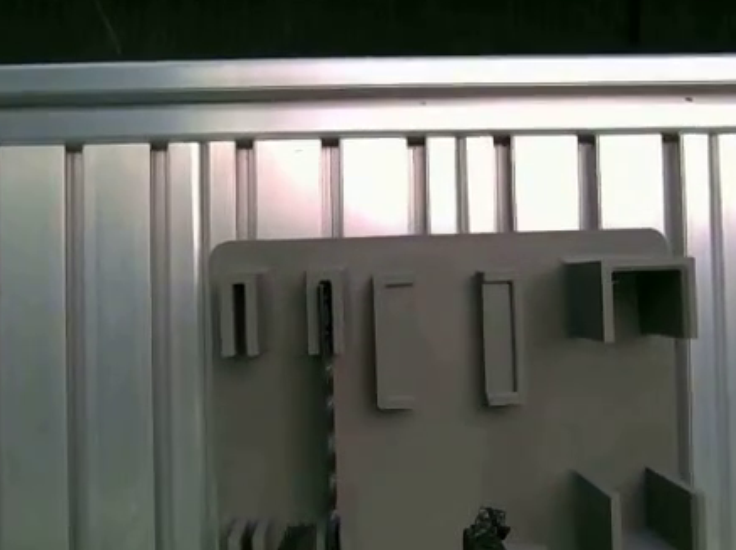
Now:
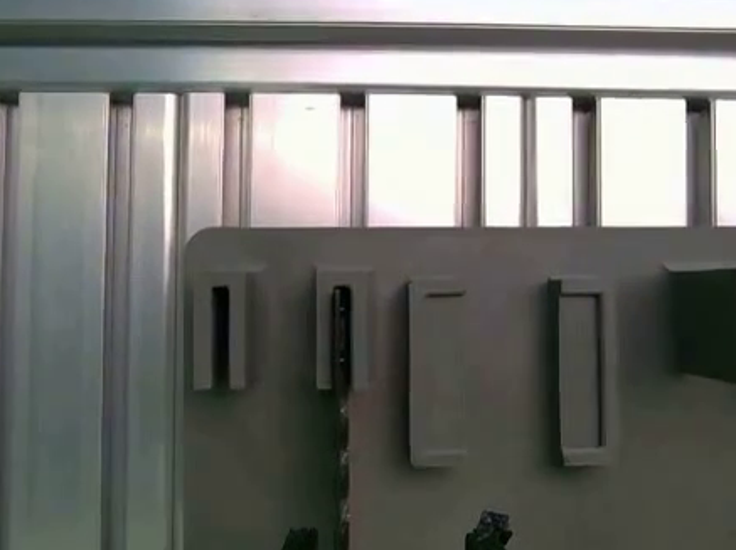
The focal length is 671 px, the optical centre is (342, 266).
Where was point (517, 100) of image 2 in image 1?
[452, 139]
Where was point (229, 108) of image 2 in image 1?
[239, 150]
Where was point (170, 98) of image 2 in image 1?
[195, 145]
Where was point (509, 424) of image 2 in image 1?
[450, 377]
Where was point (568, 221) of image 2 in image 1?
[491, 227]
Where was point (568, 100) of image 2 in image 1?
[490, 137]
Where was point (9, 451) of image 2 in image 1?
[84, 409]
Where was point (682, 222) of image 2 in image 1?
[575, 225]
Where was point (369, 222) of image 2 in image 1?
[344, 232]
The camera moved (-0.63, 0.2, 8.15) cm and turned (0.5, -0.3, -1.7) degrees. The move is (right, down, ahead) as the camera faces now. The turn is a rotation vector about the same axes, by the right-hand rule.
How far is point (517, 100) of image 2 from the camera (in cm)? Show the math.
Same point in image 1: (452, 139)
Lens distortion: small
Corrected for the turn = (452, 139) rotated by (-0.5, 0.3, 1.7) degrees = (459, 148)
Parallax in x = 459 − 517 = -58 px
Pixels from centre = 459 − 342 = 117 px
Depth = (focal length × move right − pixels from centre × move ahead) / parallax = (671 × (-0.63) − 117 × 8.15) / (-58) = (-422.73 − 953.55) / (-58) = -1376.28 / (-58) = 23.7 cm
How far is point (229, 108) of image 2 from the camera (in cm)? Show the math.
Same point in image 1: (239, 150)
Lens distortion: small
Corrected for the turn = (239, 150) rotated by (-0.5, 0.3, 1.7) degrees = (246, 153)
Parallax in y = 153 − 108 = 45 px
Pixels from centre = 153 − 266 = -113 px
Depth = (focal length × move down − pixels from centre × move ahead) / parallax = (671 × 0.2 − (-113) × 8.15) / 45 = (134.2 − (-920.95)) / 45 = 1055.15 / 45 = 23.4 cm
